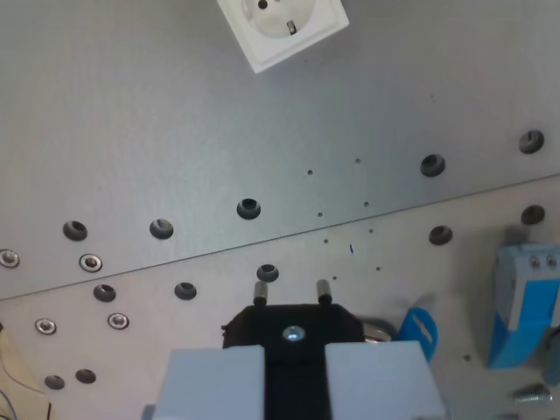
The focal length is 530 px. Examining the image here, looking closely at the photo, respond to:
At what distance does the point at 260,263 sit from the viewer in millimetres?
431

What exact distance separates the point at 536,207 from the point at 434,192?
0.270ft

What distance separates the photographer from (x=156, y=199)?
1.319ft

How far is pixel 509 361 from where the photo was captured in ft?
1.535

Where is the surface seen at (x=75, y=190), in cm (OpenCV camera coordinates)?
(-15.3, -2.3, 39.7)

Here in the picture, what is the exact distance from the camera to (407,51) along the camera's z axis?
35.7 centimetres

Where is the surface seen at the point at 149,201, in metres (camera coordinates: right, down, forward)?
(-0.100, -0.015, 0.403)

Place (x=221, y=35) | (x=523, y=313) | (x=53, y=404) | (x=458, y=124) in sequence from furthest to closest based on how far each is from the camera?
(x=53, y=404), (x=523, y=313), (x=458, y=124), (x=221, y=35)

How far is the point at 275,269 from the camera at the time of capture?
1.423 ft

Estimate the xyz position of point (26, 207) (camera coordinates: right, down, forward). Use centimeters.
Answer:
(-19.1, -1.0, 40.2)

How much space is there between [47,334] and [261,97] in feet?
0.908

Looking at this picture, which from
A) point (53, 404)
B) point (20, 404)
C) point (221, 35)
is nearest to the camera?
point (221, 35)

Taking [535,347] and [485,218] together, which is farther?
[535,347]

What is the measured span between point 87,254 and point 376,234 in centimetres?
22.9

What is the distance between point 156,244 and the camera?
420 mm

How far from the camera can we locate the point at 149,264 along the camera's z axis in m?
0.429

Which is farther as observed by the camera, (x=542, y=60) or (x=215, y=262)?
(x=215, y=262)

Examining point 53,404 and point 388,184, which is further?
point 53,404

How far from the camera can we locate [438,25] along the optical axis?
1.150ft

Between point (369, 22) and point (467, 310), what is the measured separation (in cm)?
25.5

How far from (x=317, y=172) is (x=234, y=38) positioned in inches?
4.39

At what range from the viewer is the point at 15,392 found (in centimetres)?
176.5

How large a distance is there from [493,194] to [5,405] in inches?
73.44
